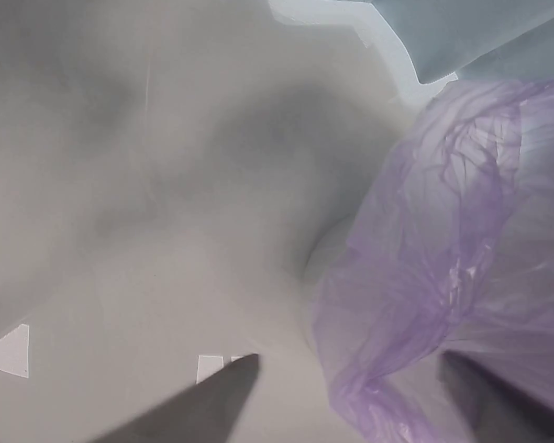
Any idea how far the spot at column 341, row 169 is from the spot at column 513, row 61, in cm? 36.2 centimeters
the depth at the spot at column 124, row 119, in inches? 8.6 inches
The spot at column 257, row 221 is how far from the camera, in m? 0.252 meters
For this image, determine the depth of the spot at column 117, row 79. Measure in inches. 8.6 inches
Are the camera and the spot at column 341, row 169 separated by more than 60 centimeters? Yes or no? no
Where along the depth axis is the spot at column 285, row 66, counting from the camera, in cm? 28.7 centimeters
